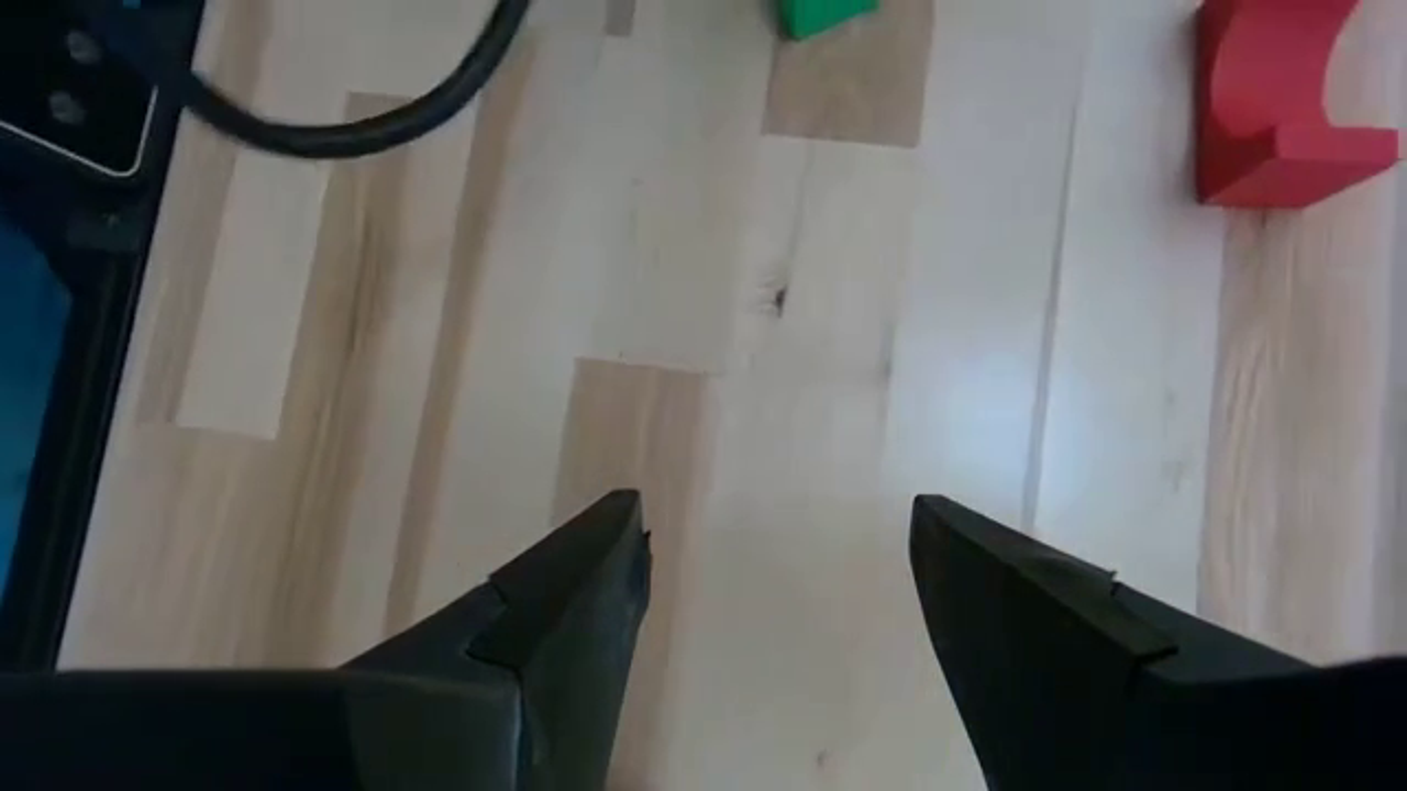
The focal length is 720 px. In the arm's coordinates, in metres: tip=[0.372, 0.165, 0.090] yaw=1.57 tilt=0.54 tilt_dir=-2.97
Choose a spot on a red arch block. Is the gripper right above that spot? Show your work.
Red arch block: at (1278, 157)
Where the gripper would land: (786, 520)
Error right in the picture ≈ 0.119 m
Error up in the picture ≈ 0.087 m
Picture right, in the arm's axes = (cos(yaw), sin(yaw)) = (cos(1.57), sin(1.57)) = (0.001, 1.000)
Picture up, in the arm's axes = (-sin(yaw), cos(yaw)) = (-1.000, 0.001)
Move = error right * picture right + error up * picture up = 0.119 * (0.001, 1.000) + 0.087 * (-1.000, 0.001) = (-0.087, 0.119) m
Target = tip + move = (0.372, 0.165) + (-0.087, 0.119) = (0.285, 0.284) m
Length of the move = sqrt((-0.087)^2 + 0.119^2) = 0.147 m
Lined up (within 0.02 m)? 0.147 >= 0.02, so no
